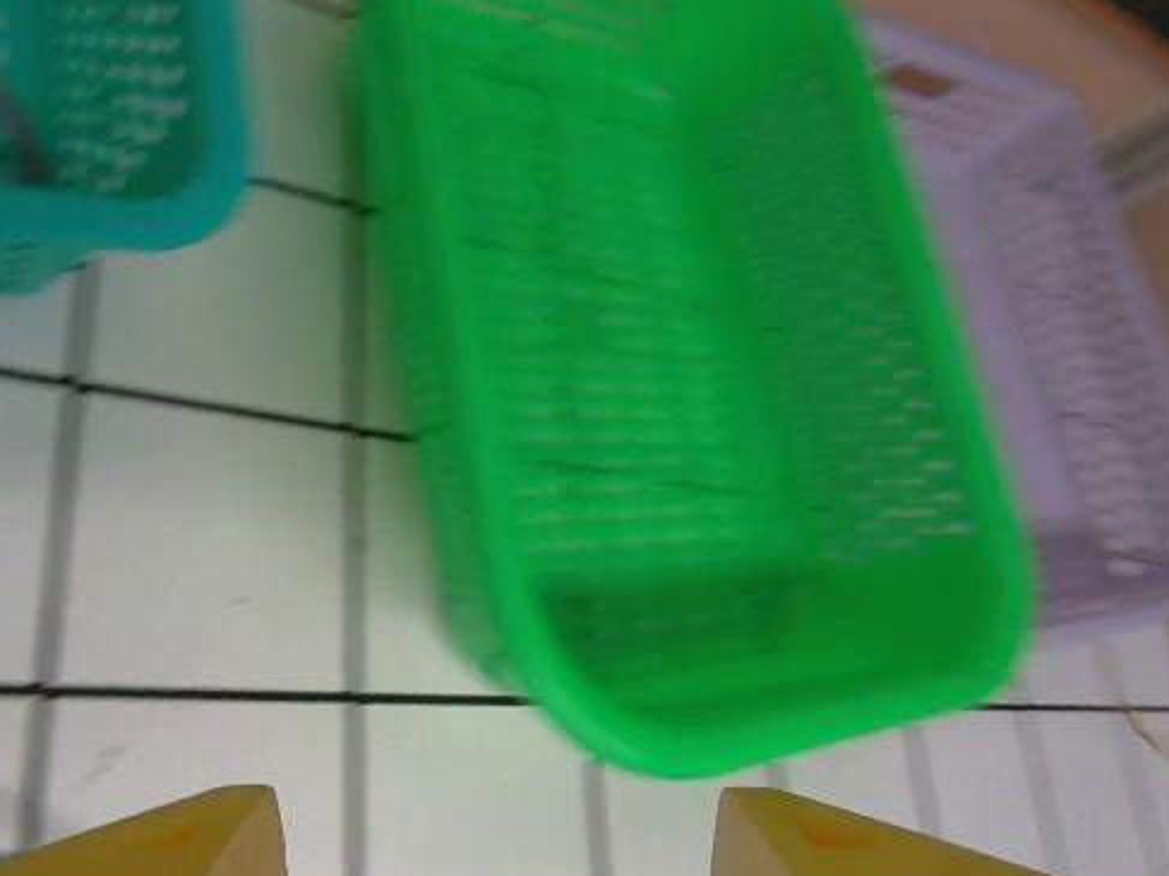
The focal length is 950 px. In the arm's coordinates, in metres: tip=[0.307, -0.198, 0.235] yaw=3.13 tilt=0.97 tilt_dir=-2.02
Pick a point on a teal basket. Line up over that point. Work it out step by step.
Teal basket: at (118, 18)
Spot straight below the gripper: (79, 854)
Error right in the image ≈ -0.038 m (measured in the arm's xy plane; from this camera angle, the point appears right of the landing spot)
Error up in the image ≈ 0.239 m
Image right, in the arm's axes = (cos(yaw), sin(yaw)) = (cos(3.13), sin(3.13)) = (-1.000, 0.012)
Image up, in the arm's axes = (-sin(yaw), cos(yaw)) = (-0.012, -1.000)
Move = error right × image right + error up × image up = -0.038 × (-1.000, 0.012) + 0.239 × (-0.012, -1.000) = (0.035, -0.239) m
Goal = tip + move = (0.307, -0.198) + (0.035, -0.239) = (0.342, -0.437) m
Length of the move = √(0.035² + (-0.239)²) = 0.242 m
Lined up before moving (within 0.02 m)? 0.242 ≥ 0.02, so no
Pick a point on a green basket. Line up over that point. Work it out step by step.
Green basket: at (733, 538)
Spot straight below the gripper: (79, 854)
Error right in the image ≈ 0.263 m
Error up in the image ≈ 0.140 m
Image right, in the arm's axes = (cos(yaw), sin(yaw)) = (cos(3.13), sin(3.13)) = (-1.000, 0.012)
Image up, in the arm's axes = (-sin(yaw), cos(yaw)) = (-0.012, -1.000)
Move = error right × image right + error up × image up = 0.263 × (-1.000, 0.012) + 0.140 × (-0.012, -1.000) = (-0.265, -0.137) m
Goal = tip + move = (0.307, -0.198) + (-0.265, -0.137) = (0.042, -0.335) m
Length of the move = √((-0.265)² + (-0.137)²) = 0.298 m
Lined up before moving (within 0.02 m)? 0.298 ≥ 0.02, so no
